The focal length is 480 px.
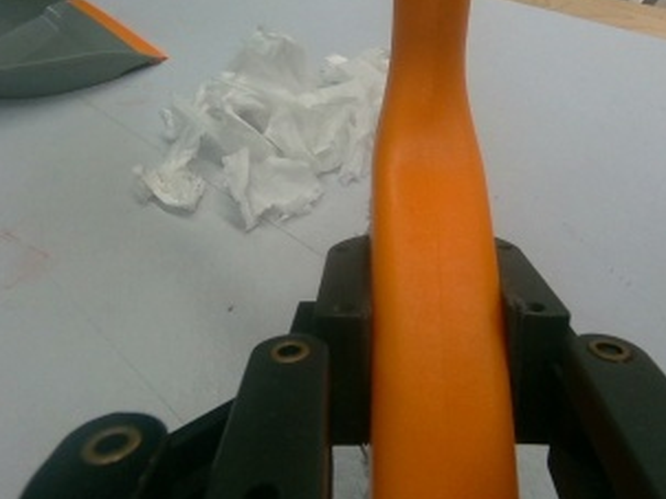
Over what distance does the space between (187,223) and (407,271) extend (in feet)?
0.65

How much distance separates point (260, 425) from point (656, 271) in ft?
0.69

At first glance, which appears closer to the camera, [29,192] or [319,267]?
[319,267]

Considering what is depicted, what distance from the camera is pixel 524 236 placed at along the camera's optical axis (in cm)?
22.5

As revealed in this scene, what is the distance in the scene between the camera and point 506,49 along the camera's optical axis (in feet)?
1.11

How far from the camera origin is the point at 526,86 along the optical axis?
1.006 feet

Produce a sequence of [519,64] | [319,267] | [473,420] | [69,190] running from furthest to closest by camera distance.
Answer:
1. [519,64]
2. [69,190]
3. [319,267]
4. [473,420]

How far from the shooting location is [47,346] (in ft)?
0.72

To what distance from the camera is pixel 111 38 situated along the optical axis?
41.7 centimetres

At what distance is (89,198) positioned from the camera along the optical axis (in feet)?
0.93

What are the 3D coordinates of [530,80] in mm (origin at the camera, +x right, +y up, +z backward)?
(134, 115, -311)

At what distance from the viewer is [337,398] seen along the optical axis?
0.08 meters

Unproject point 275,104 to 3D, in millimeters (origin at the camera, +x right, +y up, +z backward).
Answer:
(-31, 82, -273)

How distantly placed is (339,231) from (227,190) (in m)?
0.07

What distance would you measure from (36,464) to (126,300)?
0.07m

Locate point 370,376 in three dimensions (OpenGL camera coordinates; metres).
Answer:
(0.006, -0.021, -0.078)

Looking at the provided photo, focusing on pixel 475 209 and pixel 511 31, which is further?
pixel 511 31

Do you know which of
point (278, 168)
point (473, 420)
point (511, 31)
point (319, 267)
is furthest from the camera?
point (511, 31)

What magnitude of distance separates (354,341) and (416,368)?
0.01 m

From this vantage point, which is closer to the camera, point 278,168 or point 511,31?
point 278,168

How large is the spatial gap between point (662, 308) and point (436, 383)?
170mm

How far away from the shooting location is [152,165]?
0.30m

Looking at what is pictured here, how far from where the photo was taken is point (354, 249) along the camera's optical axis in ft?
0.33
